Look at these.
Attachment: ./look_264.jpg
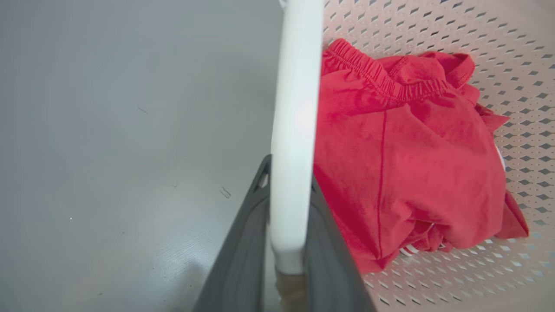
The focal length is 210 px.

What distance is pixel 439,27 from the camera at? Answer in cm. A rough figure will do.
15
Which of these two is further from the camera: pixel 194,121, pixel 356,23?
pixel 194,121
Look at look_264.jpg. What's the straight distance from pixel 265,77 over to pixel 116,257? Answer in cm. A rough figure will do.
21
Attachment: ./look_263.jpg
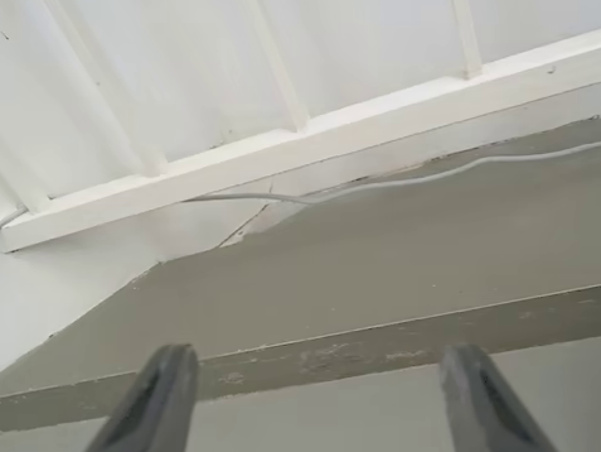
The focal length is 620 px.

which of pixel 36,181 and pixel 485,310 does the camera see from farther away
pixel 36,181
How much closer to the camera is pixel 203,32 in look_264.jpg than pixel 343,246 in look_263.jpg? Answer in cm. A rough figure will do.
63
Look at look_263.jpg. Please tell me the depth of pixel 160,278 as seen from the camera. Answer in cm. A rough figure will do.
95
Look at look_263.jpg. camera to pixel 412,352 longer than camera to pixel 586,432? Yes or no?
Yes
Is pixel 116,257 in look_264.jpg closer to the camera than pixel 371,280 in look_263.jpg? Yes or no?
Yes
